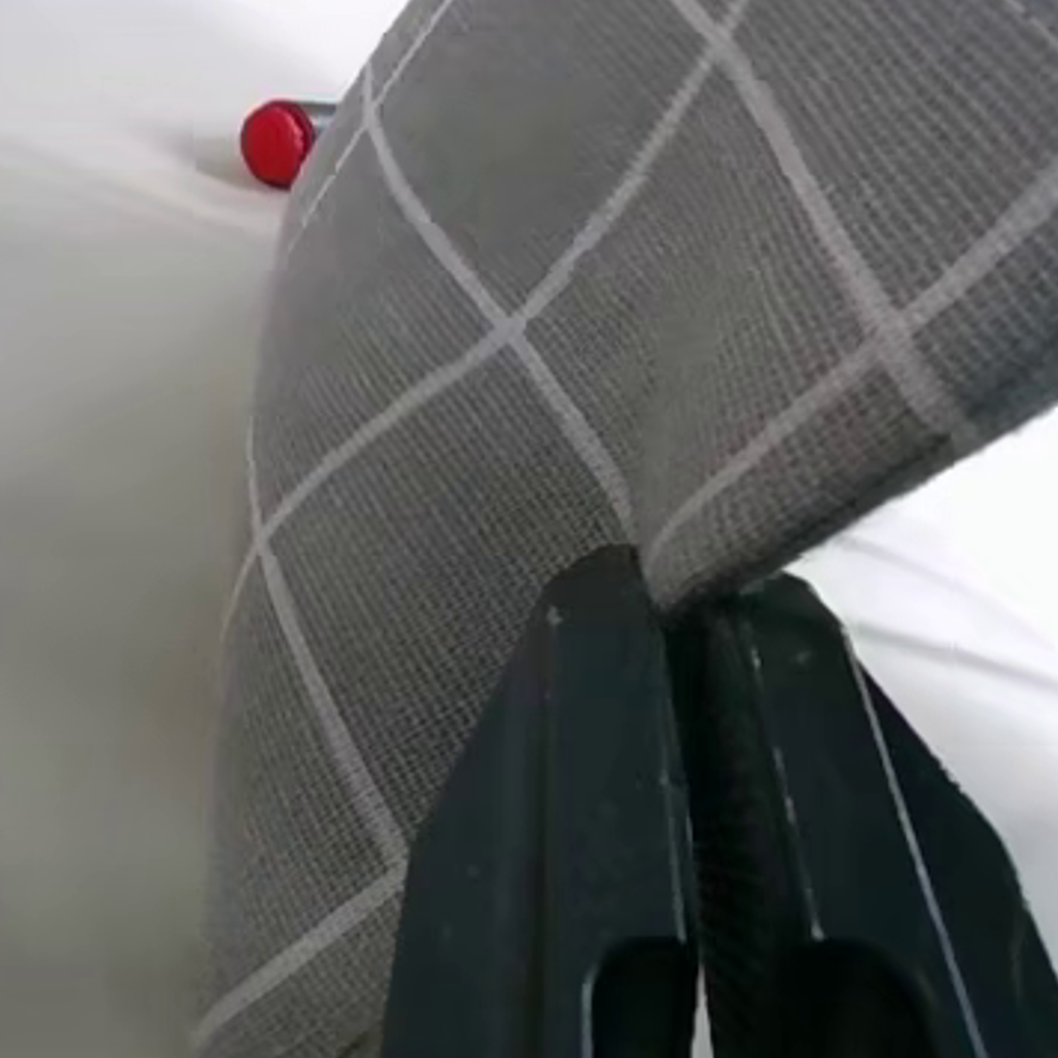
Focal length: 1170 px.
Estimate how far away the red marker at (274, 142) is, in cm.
24.0
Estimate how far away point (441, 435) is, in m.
0.12
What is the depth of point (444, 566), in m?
0.11
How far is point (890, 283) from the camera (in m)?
0.07
